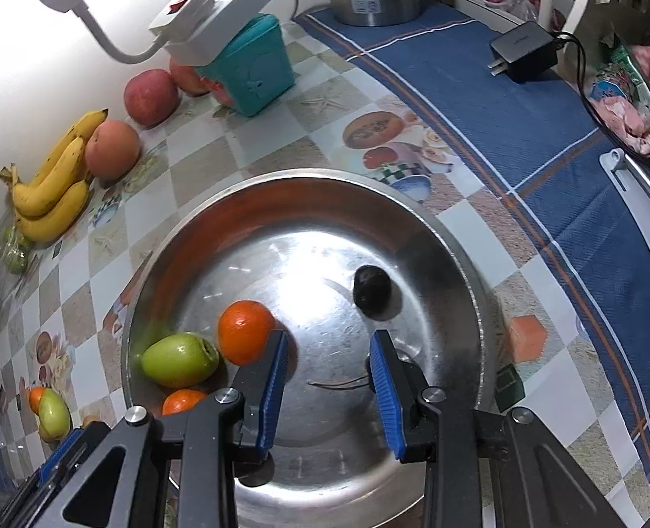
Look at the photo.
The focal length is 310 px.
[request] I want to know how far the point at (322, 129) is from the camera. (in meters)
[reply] 0.246 m
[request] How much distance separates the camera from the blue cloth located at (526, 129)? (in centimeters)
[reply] 20.5 cm
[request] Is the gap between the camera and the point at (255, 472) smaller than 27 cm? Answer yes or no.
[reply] yes
